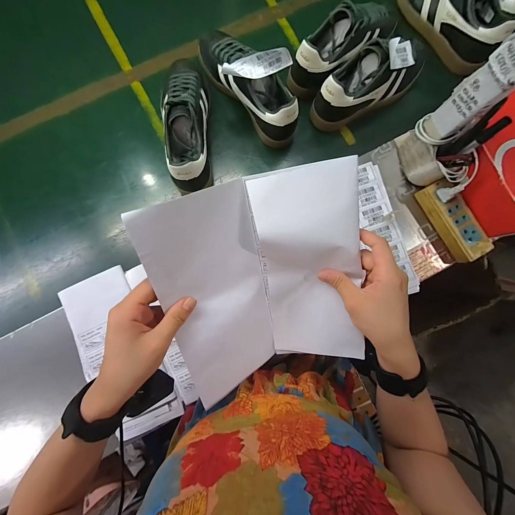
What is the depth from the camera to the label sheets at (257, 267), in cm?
28.6
